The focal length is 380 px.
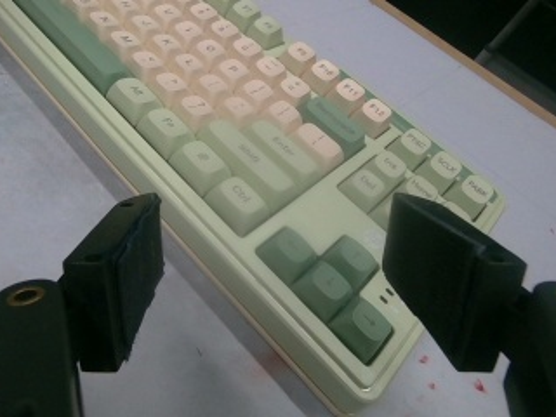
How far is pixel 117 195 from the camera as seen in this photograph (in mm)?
164

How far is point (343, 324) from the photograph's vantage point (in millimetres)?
137

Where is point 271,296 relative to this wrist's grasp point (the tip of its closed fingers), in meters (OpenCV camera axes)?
(-0.001, 0.026, 0.027)

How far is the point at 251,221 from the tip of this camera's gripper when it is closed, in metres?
0.038

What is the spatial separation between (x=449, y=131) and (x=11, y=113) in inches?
11.76

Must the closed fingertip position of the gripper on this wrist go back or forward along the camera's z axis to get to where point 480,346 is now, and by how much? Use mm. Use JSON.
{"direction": "back", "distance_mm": 36}

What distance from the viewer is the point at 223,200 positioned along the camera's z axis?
15.0 centimetres

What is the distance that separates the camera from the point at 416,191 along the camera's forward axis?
0.609 ft

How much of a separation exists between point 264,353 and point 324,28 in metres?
0.303

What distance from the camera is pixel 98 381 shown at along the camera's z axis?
0.391 feet

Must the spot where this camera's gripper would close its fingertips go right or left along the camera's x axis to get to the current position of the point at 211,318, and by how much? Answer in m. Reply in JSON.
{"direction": "left", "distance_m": 0.025}

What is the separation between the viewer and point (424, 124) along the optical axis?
0.999 feet

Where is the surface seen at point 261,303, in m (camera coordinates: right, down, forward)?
(-0.006, 0.035, 0.139)

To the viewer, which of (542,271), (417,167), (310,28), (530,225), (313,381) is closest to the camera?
(313,381)

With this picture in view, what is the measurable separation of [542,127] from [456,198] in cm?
25.2

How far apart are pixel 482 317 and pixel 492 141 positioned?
0.298m

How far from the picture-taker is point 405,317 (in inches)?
6.01

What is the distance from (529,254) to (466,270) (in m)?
0.213

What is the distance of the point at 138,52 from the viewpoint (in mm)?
182

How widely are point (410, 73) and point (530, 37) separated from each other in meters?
1.359

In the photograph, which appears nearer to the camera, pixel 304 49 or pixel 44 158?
pixel 44 158

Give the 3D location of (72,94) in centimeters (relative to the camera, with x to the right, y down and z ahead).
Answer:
(-9.5, -5.2, 16.5)

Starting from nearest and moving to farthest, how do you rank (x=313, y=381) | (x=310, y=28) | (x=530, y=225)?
1. (x=313, y=381)
2. (x=530, y=225)
3. (x=310, y=28)

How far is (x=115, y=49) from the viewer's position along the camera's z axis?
0.598 ft

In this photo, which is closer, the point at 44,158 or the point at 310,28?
the point at 44,158

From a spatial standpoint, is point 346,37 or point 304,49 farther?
point 346,37

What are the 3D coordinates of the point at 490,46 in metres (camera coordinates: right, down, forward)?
(0.780, -0.600, 1.459)
